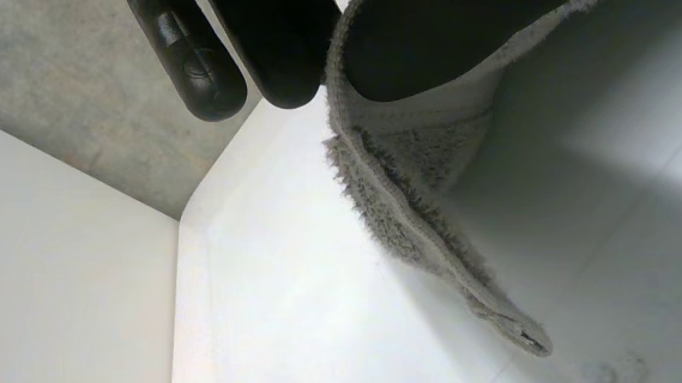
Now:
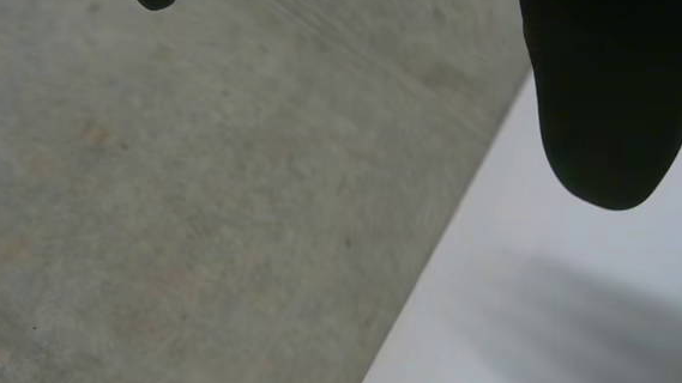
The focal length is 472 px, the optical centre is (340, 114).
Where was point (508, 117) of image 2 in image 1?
out of view
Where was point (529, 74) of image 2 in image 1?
out of view
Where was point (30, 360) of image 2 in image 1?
out of view
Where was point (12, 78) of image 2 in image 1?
out of view
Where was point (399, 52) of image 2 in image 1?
out of view
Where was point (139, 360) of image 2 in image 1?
[73, 45]
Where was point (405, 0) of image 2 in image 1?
out of view
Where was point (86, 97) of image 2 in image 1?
out of view
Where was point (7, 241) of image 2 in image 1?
out of view
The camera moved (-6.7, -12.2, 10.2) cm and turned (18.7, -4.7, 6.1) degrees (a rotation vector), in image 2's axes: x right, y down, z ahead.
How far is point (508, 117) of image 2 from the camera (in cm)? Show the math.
In image 1: out of view, so can't triangulate
Depth ~ 61.2 cm
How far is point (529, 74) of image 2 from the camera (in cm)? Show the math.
In image 1: out of view, so can't triangulate
Depth ~ 63.0 cm
